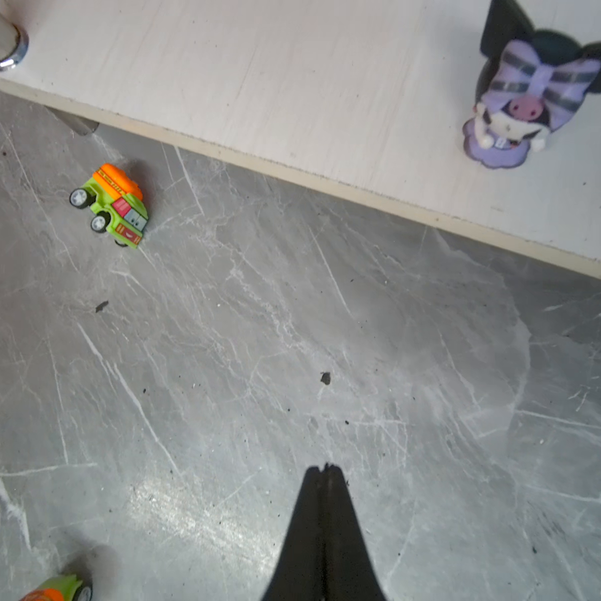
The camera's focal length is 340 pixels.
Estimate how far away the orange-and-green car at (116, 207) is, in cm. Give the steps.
Real span ≈ 4.0 cm
Opposite edges: (92, 229), (139, 188)
Apparent span = √((139 − 92)² + (229 − 188)²) = 62 px
Distance = focal length × real span / apparent span = 340 × 4.0 / 62 = 21.9 cm
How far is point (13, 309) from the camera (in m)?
0.246
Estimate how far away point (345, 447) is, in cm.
21.0
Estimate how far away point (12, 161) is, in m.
0.268
